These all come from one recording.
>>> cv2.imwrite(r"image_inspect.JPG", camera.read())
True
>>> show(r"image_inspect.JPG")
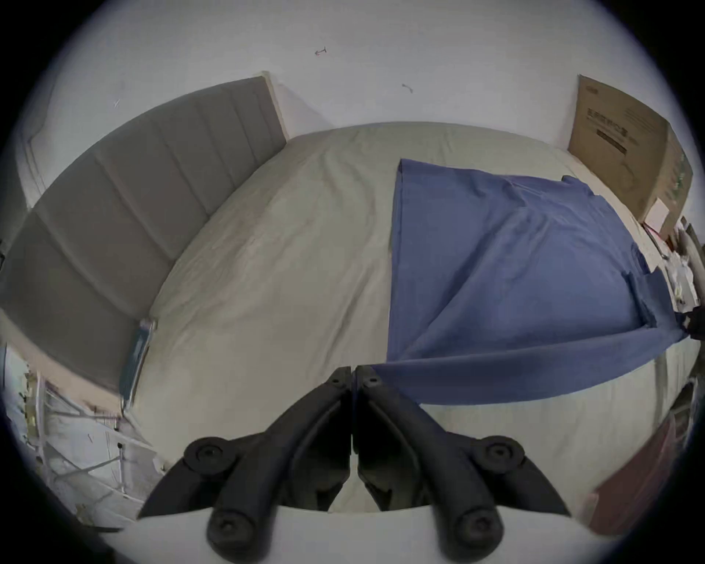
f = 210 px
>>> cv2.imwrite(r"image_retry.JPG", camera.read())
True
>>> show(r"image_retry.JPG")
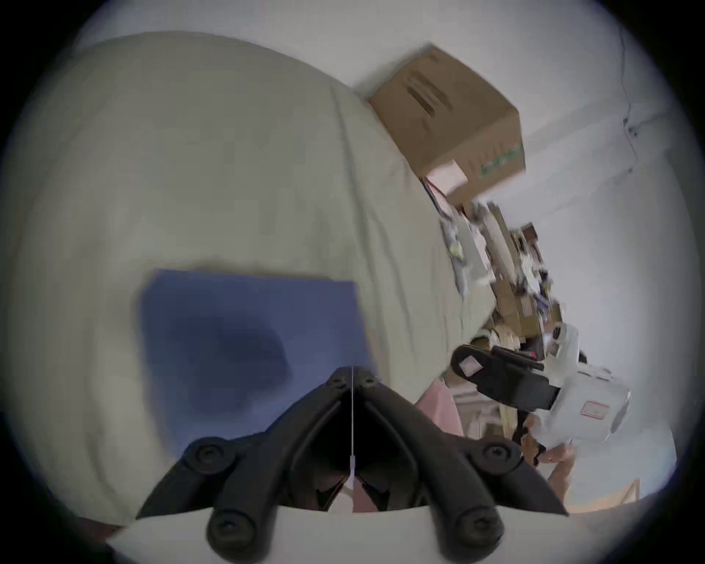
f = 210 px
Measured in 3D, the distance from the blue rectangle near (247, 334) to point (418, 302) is 31.2cm.
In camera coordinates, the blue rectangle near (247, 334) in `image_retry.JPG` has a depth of 16.3cm.
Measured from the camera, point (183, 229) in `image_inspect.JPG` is 37.6cm away.
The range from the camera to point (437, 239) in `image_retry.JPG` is 59.4cm.
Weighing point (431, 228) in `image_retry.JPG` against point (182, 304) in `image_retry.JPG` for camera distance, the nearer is point (182, 304) in `image_retry.JPG`.
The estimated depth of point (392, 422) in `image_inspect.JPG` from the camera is 6.2cm.
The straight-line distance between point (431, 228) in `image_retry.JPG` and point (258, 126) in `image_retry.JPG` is 53.2cm.
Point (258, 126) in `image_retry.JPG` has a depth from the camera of 26.2cm.
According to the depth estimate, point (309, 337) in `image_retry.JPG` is 20.2cm from the camera.
